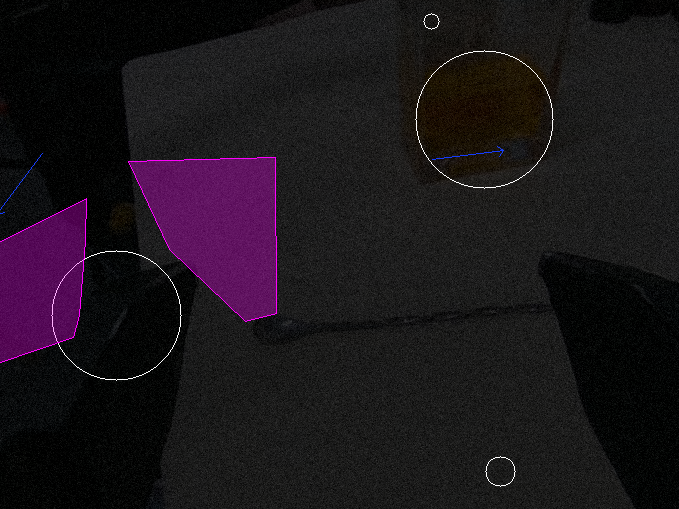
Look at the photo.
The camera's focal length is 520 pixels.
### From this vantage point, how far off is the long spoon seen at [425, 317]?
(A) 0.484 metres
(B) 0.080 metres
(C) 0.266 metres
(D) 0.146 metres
C

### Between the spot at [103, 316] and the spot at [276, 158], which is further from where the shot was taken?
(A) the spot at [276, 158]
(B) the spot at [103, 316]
A

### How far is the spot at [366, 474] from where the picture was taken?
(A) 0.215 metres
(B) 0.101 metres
A

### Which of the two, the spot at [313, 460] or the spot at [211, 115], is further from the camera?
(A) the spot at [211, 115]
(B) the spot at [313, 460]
A

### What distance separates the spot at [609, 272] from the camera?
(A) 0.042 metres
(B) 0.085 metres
B

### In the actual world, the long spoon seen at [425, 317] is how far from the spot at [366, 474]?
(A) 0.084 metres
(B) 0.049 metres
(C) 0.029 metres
A

